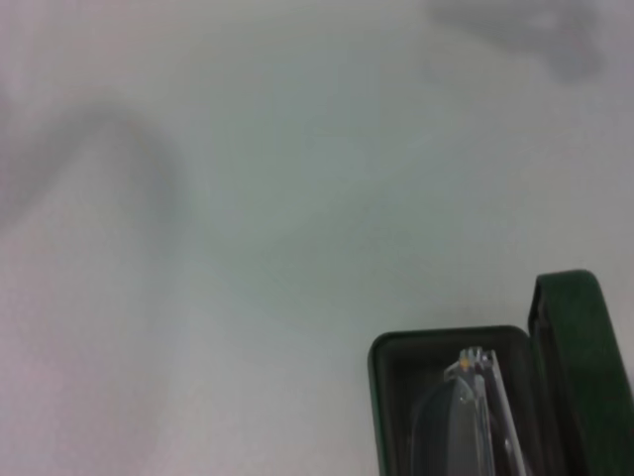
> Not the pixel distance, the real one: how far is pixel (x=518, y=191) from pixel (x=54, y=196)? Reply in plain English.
A straight line from pixel (x=518, y=191) to pixel (x=54, y=196) would be 203 mm long.
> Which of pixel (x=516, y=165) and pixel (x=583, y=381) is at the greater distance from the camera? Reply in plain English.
Comparing how far pixel (x=516, y=165) and pixel (x=583, y=381) are from the camera, the farther is pixel (x=516, y=165).
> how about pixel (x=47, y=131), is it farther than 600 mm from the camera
No
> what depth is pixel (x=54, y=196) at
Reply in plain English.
Along the camera's viewing axis, pixel (x=54, y=196) is 257 mm out.
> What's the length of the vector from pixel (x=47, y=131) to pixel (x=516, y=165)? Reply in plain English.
The segment joining pixel (x=47, y=131) and pixel (x=516, y=165) has a length of 213 mm.
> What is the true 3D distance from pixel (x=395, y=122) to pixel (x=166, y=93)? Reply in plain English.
The distance of pixel (x=395, y=122) from pixel (x=166, y=93) is about 108 mm.
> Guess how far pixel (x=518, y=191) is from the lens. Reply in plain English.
Measured from the camera, pixel (x=518, y=191) is 274 mm away.
